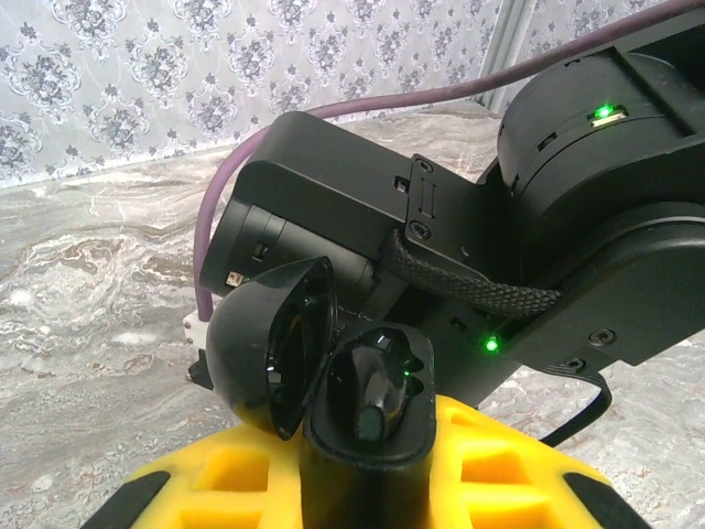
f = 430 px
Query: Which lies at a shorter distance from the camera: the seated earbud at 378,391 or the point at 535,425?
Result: seated earbud at 378,391
